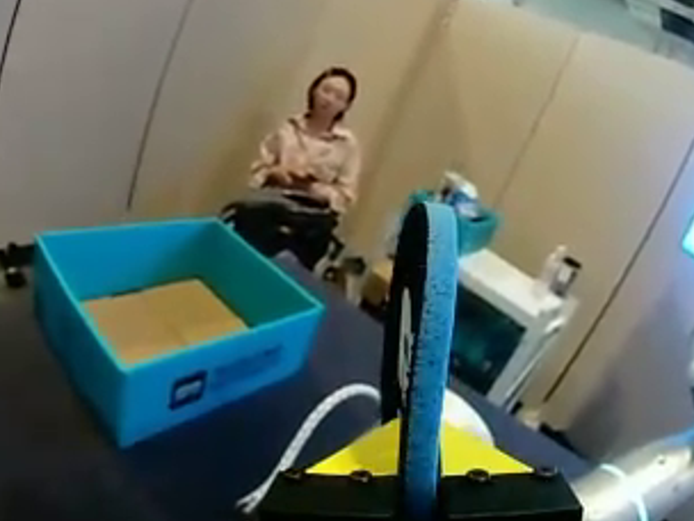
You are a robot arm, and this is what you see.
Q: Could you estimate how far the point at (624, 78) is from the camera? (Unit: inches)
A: approx. 69.8 inches
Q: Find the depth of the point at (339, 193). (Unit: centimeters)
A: approx. 211.7 centimeters
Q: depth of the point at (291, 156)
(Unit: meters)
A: approx. 2.046 meters
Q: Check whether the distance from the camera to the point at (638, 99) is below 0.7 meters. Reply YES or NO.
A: NO
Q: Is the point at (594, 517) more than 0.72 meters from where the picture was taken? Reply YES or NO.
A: NO
